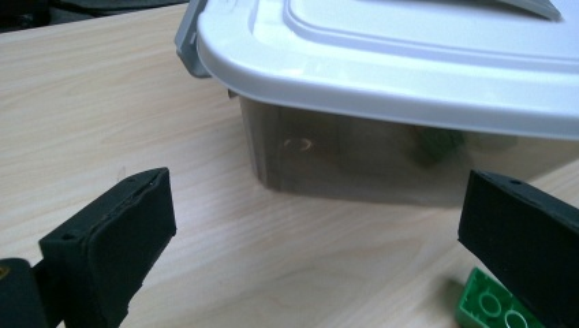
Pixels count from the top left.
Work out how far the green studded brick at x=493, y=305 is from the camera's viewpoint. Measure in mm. 183mm
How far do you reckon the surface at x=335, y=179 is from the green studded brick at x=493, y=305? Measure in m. 0.132m
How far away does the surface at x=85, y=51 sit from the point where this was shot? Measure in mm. 302mm
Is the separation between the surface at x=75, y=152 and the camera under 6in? no
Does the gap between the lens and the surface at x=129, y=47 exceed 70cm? no
